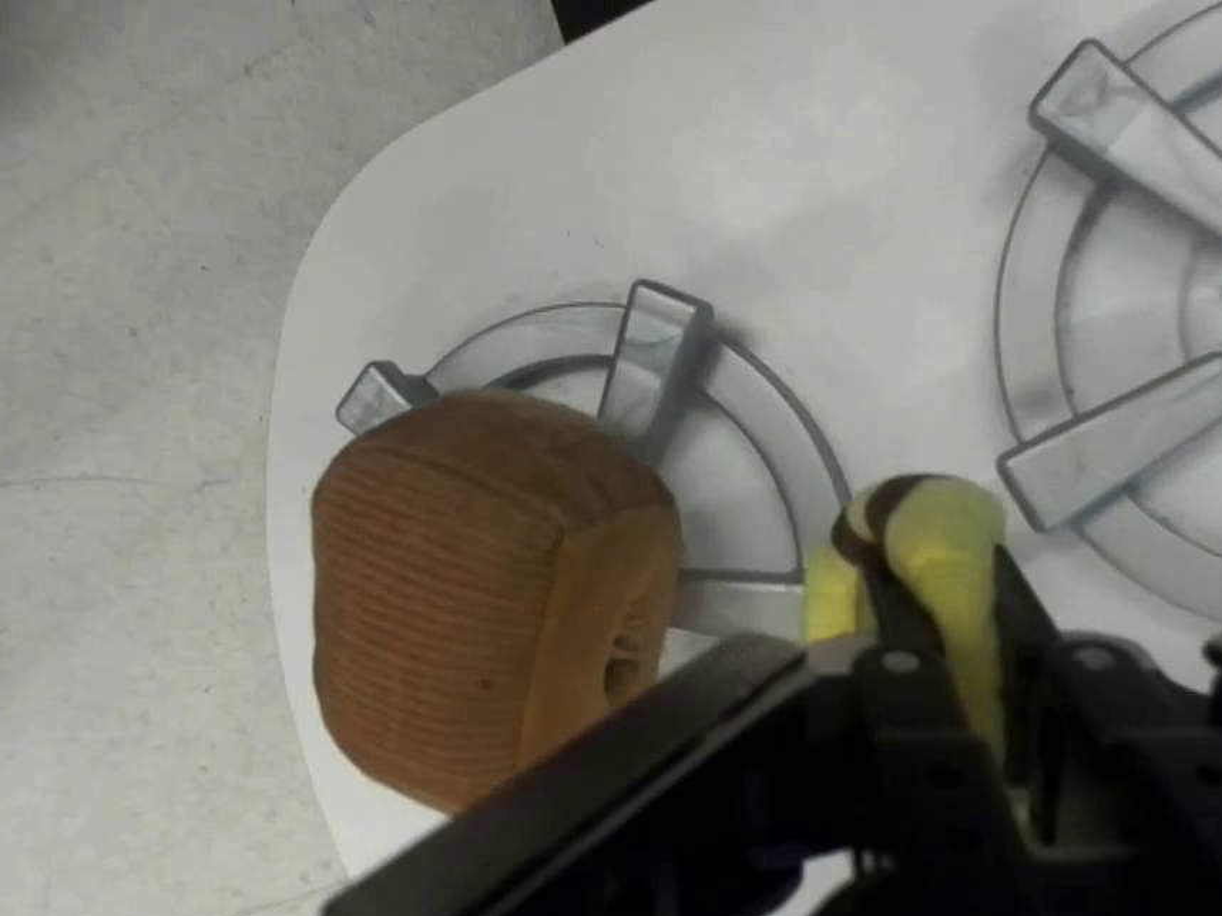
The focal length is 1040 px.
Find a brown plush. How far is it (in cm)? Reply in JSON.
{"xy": [492, 597], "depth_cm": 17.6}
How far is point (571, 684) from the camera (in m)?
0.191
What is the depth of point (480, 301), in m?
0.271
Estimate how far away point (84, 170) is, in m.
0.861
